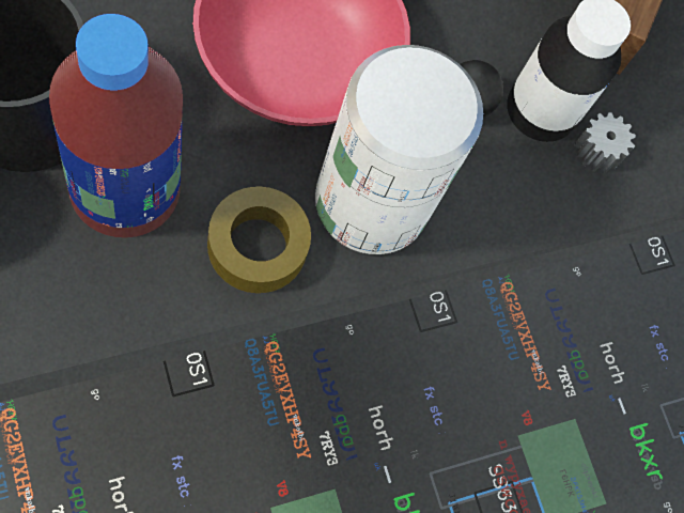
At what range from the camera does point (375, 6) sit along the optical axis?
2.093ft

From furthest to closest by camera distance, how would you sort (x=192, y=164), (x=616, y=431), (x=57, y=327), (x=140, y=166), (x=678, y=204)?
1. (x=616, y=431)
2. (x=678, y=204)
3. (x=192, y=164)
4. (x=57, y=327)
5. (x=140, y=166)

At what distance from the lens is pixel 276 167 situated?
24.16 inches

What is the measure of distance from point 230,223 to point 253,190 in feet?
0.08

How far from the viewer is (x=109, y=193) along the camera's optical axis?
1.738 feet

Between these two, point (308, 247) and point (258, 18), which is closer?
point (308, 247)

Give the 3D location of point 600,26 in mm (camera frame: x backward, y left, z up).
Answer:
(-562, -135, 121)

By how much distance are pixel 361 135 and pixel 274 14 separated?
18.1cm

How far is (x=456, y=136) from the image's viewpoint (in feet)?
1.64

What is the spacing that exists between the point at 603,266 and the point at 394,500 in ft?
1.62

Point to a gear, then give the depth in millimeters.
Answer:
(605, 142), 629 millimeters

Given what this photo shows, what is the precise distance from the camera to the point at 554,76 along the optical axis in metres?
0.59

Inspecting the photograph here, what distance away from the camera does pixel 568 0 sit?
2.248ft

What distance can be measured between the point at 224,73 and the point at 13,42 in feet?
0.39

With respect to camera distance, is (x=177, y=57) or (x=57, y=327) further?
(x=177, y=57)

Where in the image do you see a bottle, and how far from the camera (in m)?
(119, 128), 0.480 m

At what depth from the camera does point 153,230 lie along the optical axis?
1.933 feet

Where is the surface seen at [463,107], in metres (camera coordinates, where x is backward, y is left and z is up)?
(-0.505, -0.057, 0.070)

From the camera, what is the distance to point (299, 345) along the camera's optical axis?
1537 mm
